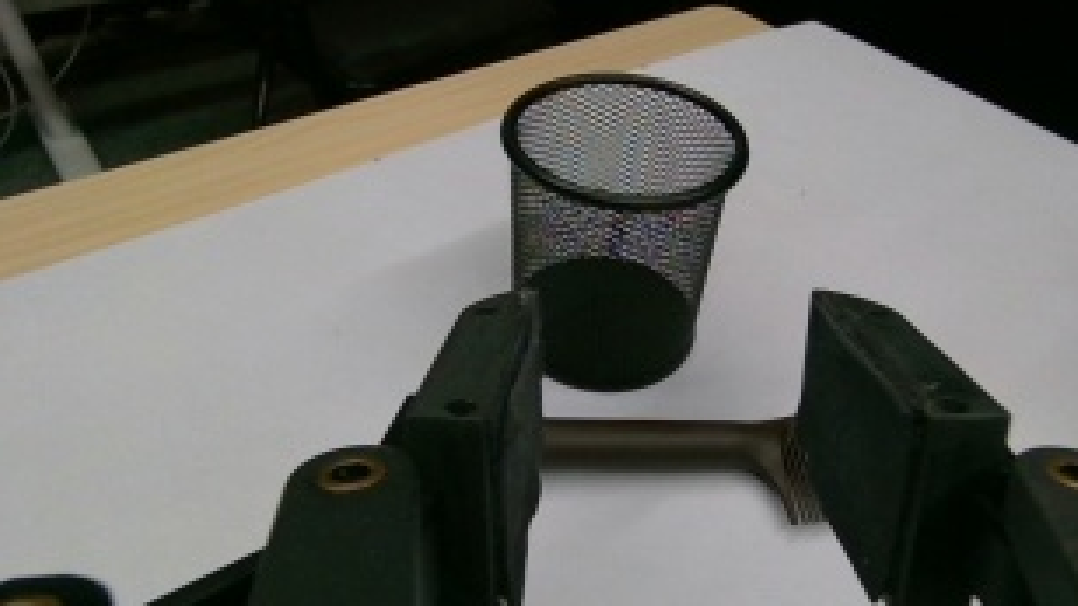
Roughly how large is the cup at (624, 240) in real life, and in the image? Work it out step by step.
Actual size ≈ 12.7 cm
Opposite edges: (624, 75), (624, 387)
Size in pixels = 387 - 75 = 312 px
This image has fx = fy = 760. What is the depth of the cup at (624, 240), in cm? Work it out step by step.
Distance = focal length × actual size / size in pixels = 760 × 12.7 / 312 = 30.9 cm
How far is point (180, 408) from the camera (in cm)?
29.2
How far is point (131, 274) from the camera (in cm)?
34.1
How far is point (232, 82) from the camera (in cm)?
167.9
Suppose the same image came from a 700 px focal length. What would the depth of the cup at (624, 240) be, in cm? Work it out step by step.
Distance = focal length × actual size / size in pixels = 700 × 12.7 / 312 = 28.5 cm
